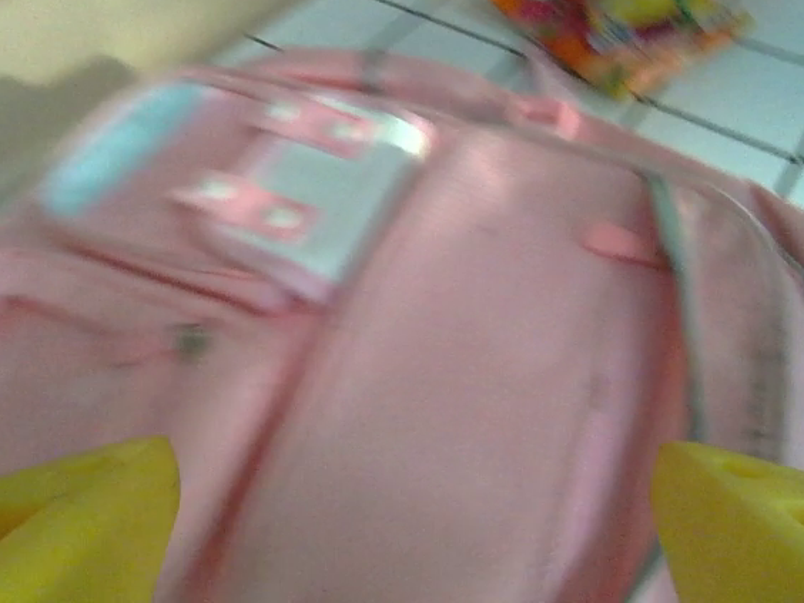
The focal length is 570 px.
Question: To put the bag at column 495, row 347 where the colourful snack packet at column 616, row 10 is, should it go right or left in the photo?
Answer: right

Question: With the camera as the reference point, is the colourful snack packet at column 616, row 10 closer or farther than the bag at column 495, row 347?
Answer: farther

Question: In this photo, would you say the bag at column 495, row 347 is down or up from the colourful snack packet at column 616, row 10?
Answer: down

